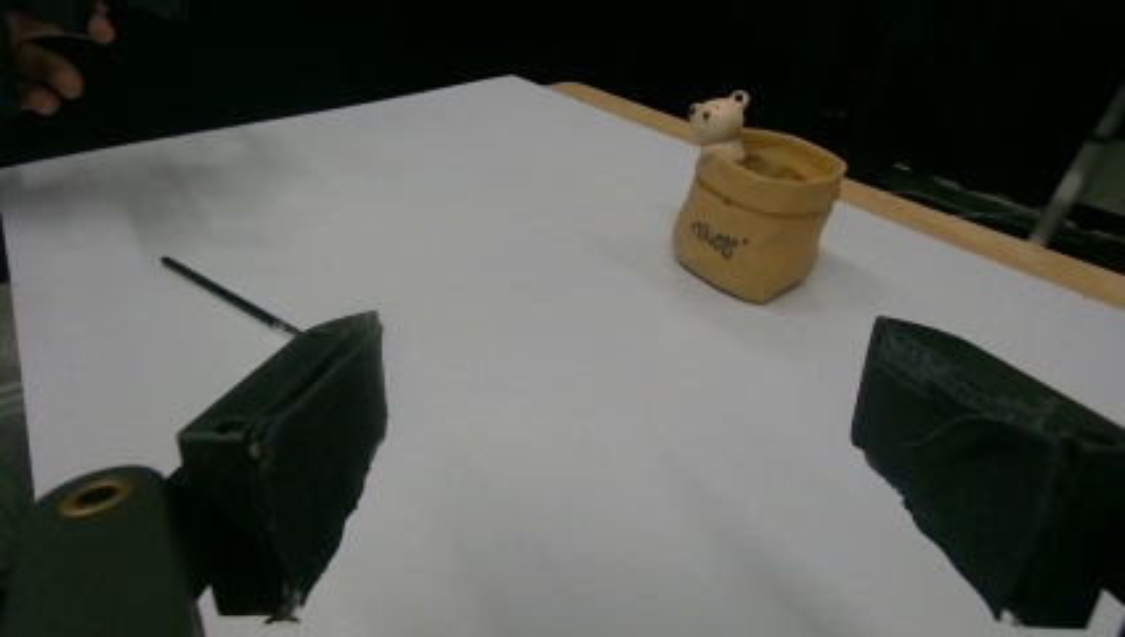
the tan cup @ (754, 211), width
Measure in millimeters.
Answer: 74 mm.
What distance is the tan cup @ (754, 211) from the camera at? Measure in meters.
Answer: 0.302 m.
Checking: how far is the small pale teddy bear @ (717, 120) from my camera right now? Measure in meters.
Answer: 0.304 m.
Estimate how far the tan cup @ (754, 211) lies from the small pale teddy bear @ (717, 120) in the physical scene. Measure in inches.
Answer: 2.0 in.
